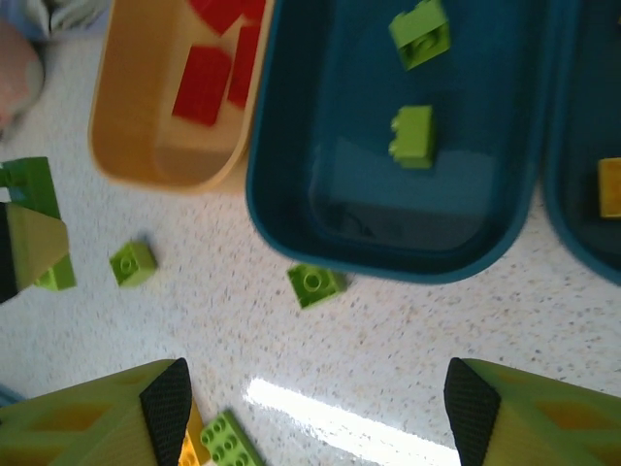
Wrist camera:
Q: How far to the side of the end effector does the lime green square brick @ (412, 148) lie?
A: right 6.1 cm
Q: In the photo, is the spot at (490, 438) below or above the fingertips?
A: below
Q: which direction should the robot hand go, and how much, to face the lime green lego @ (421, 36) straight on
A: right 6.8 cm, up 8.1 cm
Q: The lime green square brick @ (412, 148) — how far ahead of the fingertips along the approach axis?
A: approx. 16.8 cm
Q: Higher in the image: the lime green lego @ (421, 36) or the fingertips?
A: the lime green lego @ (421, 36)
